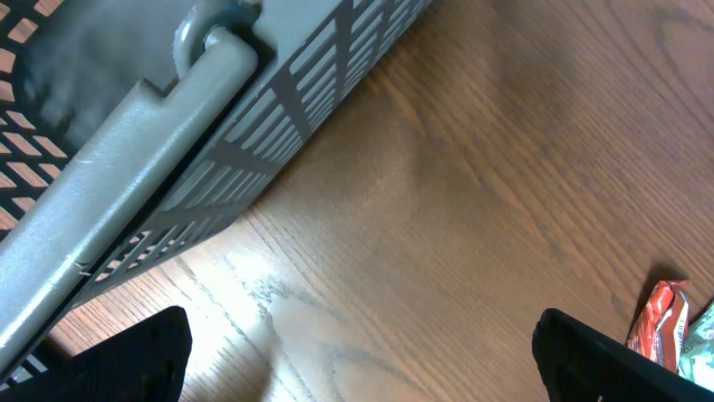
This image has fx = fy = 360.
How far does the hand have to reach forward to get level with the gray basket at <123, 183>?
2.2 centimetres

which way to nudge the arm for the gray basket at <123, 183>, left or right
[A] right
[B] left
[B]

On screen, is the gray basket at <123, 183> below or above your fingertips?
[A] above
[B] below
[A]

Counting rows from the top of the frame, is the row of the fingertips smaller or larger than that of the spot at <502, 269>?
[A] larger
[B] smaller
[A]

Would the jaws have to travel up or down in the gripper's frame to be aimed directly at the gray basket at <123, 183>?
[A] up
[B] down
[A]

